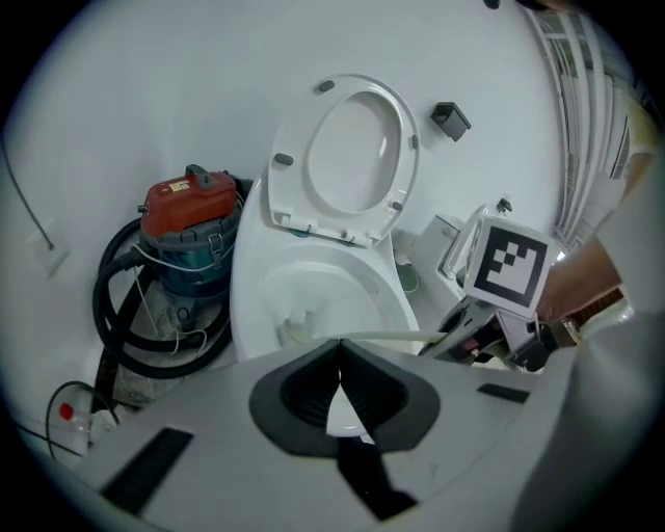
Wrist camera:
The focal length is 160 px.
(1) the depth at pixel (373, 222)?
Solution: approx. 43.6 cm
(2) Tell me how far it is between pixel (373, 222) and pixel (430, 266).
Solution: approx. 51.7 cm
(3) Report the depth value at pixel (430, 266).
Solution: approx. 74.9 cm
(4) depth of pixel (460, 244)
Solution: approx. 62.6 cm
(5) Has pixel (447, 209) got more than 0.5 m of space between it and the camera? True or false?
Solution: true
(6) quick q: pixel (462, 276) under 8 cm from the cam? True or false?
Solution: false
